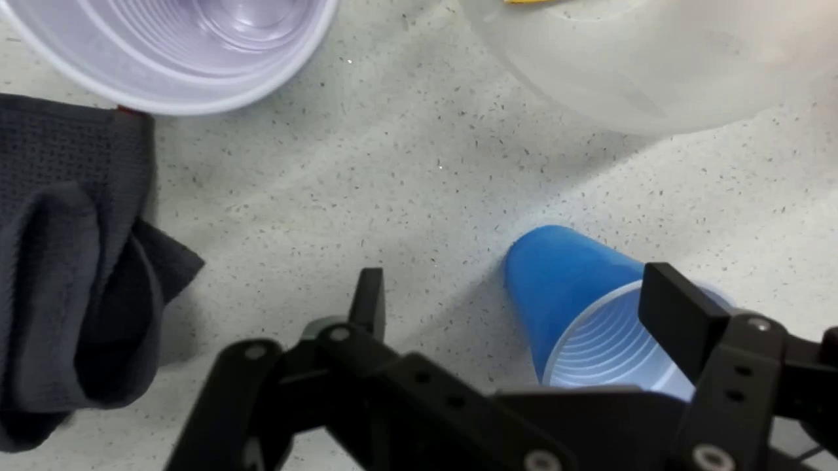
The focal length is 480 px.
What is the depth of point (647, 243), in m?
0.311
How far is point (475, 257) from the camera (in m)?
0.300
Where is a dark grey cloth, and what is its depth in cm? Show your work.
Pixel: (94, 270)
Endpoints: (101, 110), (101, 407)
Apparent size = 407 - 110 = 297 px
Actual size ≈ 14.7 cm
Depth = focal length · actual size / apparent size = 480 · 14.7 / 297 = 23.8 cm
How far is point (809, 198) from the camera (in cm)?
31.5
